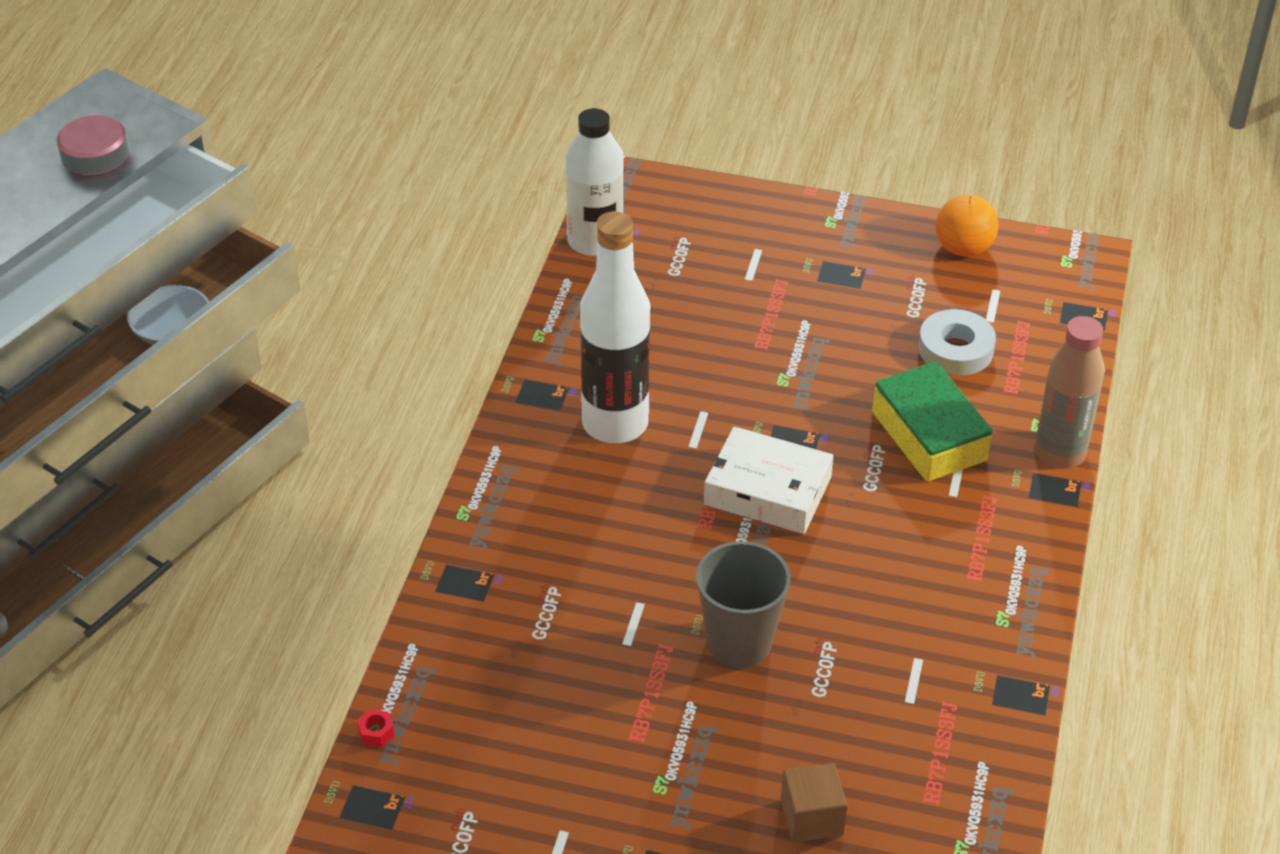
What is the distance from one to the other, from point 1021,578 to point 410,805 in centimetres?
55.2

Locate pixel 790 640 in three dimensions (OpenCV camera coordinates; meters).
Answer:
(0.124, 0.176, 1.794)

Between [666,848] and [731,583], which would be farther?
[731,583]

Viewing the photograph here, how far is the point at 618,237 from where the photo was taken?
1.803 meters

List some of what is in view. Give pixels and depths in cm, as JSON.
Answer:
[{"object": "cup", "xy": [741, 588], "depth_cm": 178.6}, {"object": "block", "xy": [813, 802], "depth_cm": 163.2}]

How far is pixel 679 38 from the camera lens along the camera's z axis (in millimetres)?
3809

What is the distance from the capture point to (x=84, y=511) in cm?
278.8

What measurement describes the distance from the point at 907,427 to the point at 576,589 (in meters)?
0.334

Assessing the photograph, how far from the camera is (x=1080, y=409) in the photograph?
188.3 cm

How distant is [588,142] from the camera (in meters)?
2.054

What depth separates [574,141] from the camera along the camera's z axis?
206.9 cm

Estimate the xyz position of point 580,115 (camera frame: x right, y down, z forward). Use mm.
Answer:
(-56, -294, 2052)

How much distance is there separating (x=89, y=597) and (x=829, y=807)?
57.05 inches

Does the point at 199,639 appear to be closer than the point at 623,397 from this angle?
No

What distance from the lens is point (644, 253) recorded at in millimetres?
2138

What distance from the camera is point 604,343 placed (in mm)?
1869

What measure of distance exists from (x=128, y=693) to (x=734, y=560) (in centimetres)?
127.5

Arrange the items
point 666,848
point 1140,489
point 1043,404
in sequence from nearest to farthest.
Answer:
point 666,848
point 1043,404
point 1140,489
